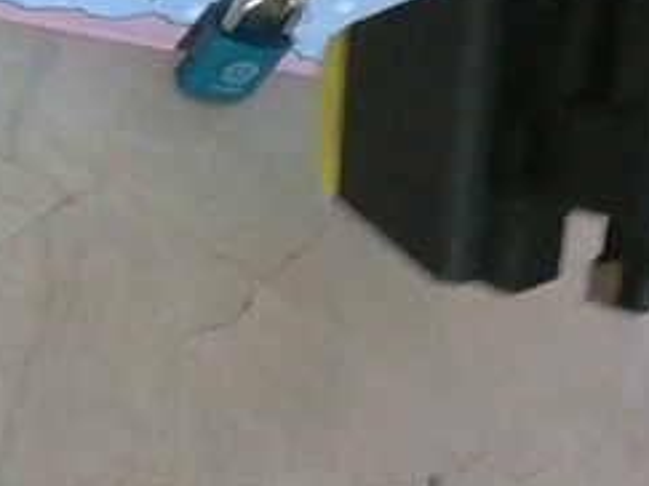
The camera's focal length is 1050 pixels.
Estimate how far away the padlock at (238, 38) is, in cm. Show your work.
Real span ~ 2.4 cm
Opposite edges: (206, 11), (273, 67)
Span in pixels = sqrt((273 - 206)**2 + (67 - 11)**2) = 87 px
Distance = focal length * real span / span in pixels = 1050 * 2.4 / 87 = 29.0 cm
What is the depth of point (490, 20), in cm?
19.3
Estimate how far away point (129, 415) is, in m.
0.255
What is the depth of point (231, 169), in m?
0.298
